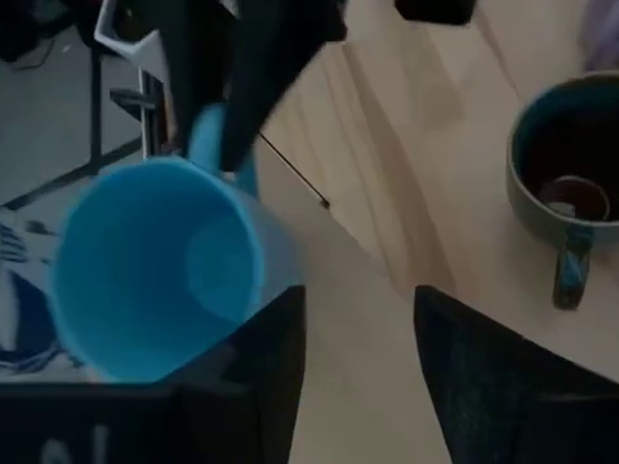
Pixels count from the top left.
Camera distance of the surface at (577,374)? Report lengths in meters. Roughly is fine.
Its depth is about 0.06 meters.
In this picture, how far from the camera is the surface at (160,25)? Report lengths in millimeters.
Estimated at 161 millimeters.
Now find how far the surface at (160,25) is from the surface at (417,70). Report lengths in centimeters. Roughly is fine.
About 33 centimeters, straight-line.
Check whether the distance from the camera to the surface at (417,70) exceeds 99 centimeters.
Nope.
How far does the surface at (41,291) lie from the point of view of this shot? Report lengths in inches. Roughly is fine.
Maybe 8 inches.
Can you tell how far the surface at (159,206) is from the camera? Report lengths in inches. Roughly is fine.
About 7 inches from the camera.
